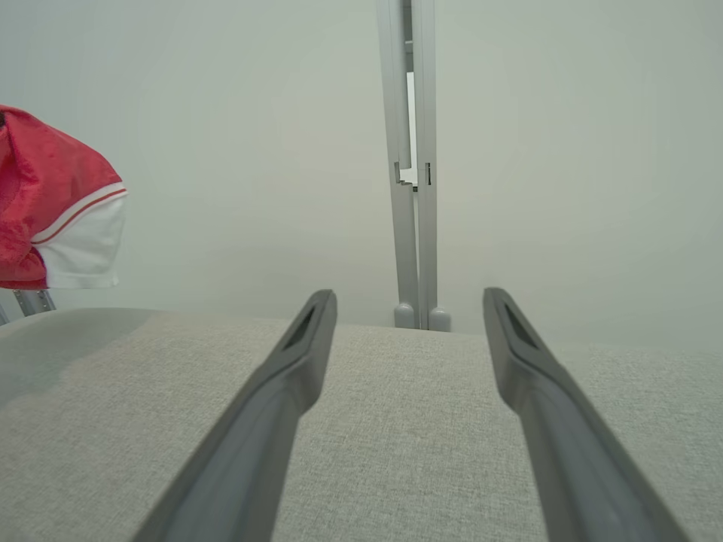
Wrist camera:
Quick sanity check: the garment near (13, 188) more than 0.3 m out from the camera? yes
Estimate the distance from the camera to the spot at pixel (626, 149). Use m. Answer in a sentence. Seen from the camera, the spot at pixel (626, 149) lies at a depth of 0.478 m.
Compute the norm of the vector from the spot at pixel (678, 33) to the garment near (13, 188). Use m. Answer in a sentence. A straight line from the spot at pixel (678, 33) to the garment near (13, 188) would be 0.767 m long.
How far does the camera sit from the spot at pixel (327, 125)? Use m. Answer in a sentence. The depth of the spot at pixel (327, 125) is 0.622 m.
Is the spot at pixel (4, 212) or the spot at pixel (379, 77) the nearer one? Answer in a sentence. The nearer to the camera, of the spot at pixel (4, 212) and the spot at pixel (379, 77), is the spot at pixel (4, 212).
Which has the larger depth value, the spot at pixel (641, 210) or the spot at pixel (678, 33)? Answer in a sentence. Checking the spot at pixel (641, 210) against the spot at pixel (678, 33), the farther from the camera turns out to be the spot at pixel (641, 210).
